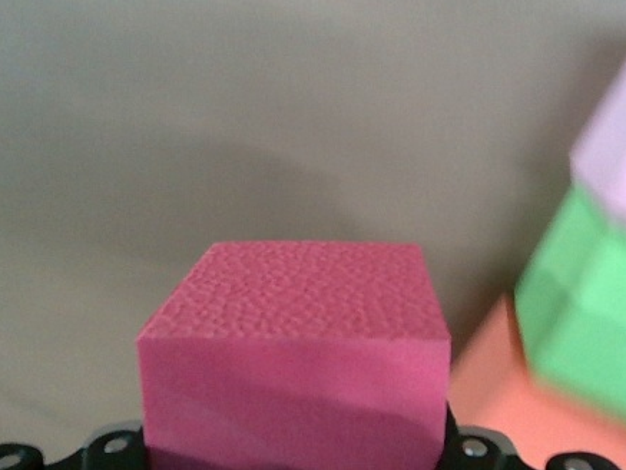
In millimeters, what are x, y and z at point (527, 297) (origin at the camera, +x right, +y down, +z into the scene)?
(89, 26, 227)

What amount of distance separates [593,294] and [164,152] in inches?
7.73

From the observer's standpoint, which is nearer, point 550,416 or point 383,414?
point 383,414

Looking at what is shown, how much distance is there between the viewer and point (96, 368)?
0.324 m

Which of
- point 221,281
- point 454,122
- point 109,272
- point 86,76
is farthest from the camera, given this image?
point 109,272

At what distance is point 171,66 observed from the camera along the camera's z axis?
254 mm

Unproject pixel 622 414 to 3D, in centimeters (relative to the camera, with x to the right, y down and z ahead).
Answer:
(10.8, 6.2, 19.0)

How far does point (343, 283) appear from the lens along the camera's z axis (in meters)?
0.126

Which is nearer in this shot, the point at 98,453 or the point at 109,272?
the point at 98,453

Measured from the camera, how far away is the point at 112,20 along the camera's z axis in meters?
0.253

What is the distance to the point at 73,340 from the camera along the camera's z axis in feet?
1.055

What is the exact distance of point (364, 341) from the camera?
10.4 cm

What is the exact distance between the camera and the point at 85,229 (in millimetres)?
295

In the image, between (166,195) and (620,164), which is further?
(166,195)

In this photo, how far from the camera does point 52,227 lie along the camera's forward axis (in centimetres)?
30.0

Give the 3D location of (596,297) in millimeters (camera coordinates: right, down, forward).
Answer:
(92, 20, 175)

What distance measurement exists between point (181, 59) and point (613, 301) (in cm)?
20.2

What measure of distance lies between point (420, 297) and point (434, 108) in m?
0.134

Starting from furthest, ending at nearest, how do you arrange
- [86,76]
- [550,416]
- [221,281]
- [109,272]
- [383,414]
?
[109,272] → [86,76] → [550,416] → [221,281] → [383,414]

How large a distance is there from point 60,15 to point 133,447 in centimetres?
21.9

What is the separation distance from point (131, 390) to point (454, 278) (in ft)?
0.633

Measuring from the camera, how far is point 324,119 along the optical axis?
24.4 cm

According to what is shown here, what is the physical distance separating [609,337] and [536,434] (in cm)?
5.0
